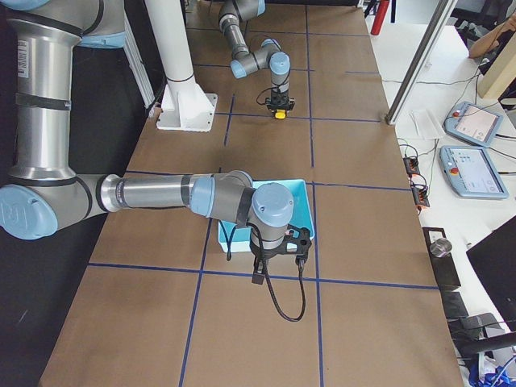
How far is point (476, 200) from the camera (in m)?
1.310
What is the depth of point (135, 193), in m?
0.706
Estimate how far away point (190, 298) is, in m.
0.974
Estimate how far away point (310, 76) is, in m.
1.658
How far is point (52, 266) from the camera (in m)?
0.996
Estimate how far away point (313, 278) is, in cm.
100.8
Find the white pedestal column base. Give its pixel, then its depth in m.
(185, 105), 1.373 m
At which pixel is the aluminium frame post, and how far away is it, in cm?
(443, 12), 101.6 cm
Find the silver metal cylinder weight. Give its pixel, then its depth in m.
(441, 247), 1.091 m
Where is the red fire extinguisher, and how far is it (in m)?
(380, 14), 2.014 m
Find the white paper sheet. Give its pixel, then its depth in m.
(426, 127), 1.564 m
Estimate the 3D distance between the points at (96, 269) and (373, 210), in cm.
103.8
